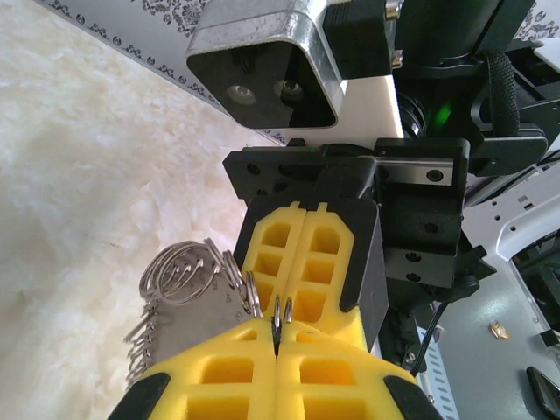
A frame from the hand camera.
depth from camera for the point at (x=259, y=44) 87mm
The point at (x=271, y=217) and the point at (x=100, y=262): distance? 222mm
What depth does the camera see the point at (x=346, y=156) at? 136mm
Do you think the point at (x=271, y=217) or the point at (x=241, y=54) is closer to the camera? the point at (x=241, y=54)
